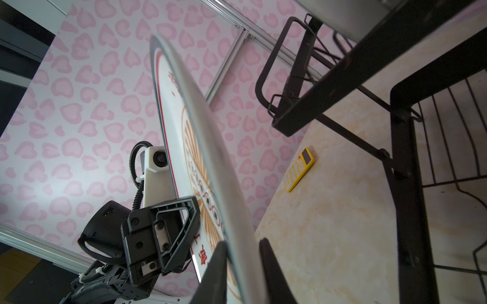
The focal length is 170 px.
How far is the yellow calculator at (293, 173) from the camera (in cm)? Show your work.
True span ≈ 13.8 cm
Endpoints: (284, 185), (310, 153)
Span in the image = √((310 − 284)² + (185 − 153)²) = 41 px
Distance = focal length × true span ÷ span in the image = 170 × 13.8 ÷ 41 = 57.2 cm
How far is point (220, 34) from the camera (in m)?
0.67
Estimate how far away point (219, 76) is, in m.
0.65
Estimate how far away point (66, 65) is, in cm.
60.6
